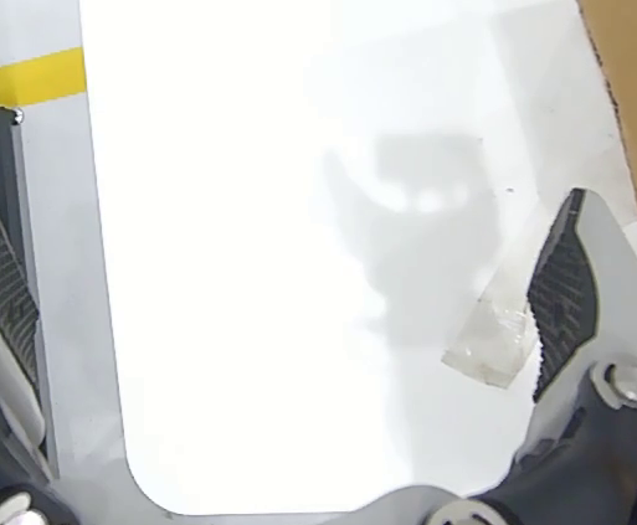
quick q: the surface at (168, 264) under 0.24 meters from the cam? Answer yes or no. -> no
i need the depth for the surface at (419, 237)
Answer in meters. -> 0.45 meters from the camera.
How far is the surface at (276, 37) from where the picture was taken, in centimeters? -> 45 centimeters from the camera.
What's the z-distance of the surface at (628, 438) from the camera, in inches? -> The depth is 3 inches.
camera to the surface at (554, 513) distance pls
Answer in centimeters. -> Around 8 centimeters.
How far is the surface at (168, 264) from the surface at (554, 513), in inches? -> Straight line: 17 inches.
